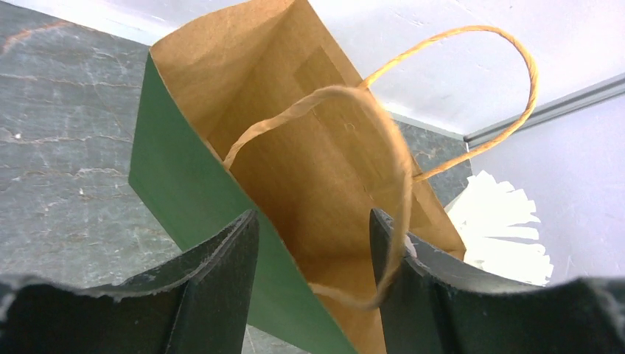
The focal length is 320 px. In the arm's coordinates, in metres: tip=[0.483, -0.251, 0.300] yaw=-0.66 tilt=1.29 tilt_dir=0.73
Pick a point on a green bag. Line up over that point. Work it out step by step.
Green bag: at (250, 57)
Where the gripper would land: (187, 264)
Offset right in the image ~ -0.018 m, ignoring height (the point only appears right of the landing spot because of the viewpoint)
Offset up in the image ~ 0.126 m
Image right, in the arm's axes = (cos(yaw), sin(yaw)) = (cos(-0.66), sin(-0.66)) = (0.790, -0.613)
Image up, in the arm's axes = (-sin(yaw), cos(yaw)) = (0.613, 0.790)
Move = offset right * image right + offset up * image up = -0.018 * (0.790, -0.613) + 0.126 * (0.613, 0.790) = (0.063, 0.111) m
Goal = tip + move = (0.483, -0.251) + (0.063, 0.111) = (0.546, -0.140) m
Distance to move = sqrt(0.063**2 + 0.111**2) = 0.128 m
Lined up before the move (within 0.02 m)? 0.128 >= 0.02, so no
